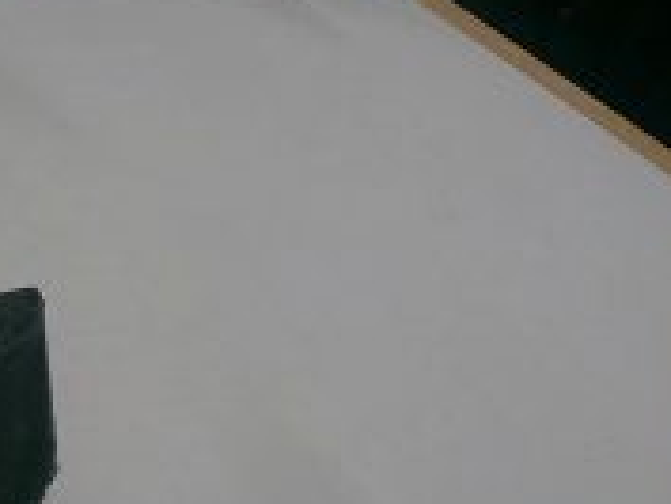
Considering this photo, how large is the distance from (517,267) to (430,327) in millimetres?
66

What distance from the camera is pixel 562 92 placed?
558 mm

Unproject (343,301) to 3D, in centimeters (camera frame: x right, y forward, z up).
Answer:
(0.2, 26.4, -1.6)

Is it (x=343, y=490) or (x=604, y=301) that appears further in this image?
(x=604, y=301)

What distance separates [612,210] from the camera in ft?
1.287

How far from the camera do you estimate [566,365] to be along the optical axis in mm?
282

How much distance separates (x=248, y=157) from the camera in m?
0.310

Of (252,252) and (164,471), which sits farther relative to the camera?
(252,252)

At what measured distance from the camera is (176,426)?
201 mm

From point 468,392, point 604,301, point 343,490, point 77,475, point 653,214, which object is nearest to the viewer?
point 77,475

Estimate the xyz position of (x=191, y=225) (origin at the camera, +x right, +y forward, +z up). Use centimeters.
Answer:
(-4.7, 26.4, 0.8)

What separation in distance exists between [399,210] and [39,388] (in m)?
0.237

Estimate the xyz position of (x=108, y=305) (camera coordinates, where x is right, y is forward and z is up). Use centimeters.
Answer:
(-6.3, 22.4, -1.5)

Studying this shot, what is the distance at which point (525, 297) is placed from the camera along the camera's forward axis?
12.01 inches

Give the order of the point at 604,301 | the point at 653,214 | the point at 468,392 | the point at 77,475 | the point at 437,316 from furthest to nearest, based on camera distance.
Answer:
the point at 653,214 > the point at 604,301 > the point at 437,316 > the point at 468,392 > the point at 77,475

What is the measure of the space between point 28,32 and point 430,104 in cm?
18.9

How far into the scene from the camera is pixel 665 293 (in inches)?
13.70

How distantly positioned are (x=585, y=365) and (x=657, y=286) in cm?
8.3

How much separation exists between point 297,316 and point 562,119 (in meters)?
0.265

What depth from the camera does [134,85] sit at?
1.048 ft

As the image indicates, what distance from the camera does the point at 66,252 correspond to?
234 millimetres

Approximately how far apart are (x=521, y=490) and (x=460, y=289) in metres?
0.084

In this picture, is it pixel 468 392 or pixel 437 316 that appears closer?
pixel 468 392
